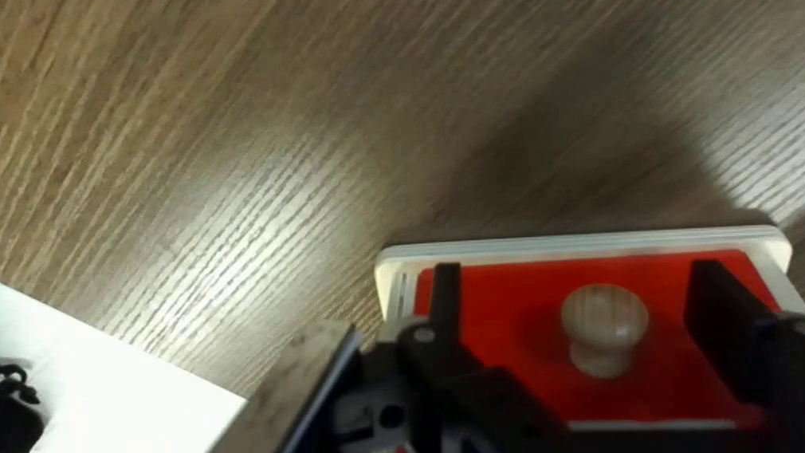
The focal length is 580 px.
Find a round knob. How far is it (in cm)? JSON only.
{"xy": [606, 316], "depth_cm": 17.4}
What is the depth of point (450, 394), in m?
0.095
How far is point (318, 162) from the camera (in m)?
0.203
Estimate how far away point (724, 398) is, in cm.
16.3
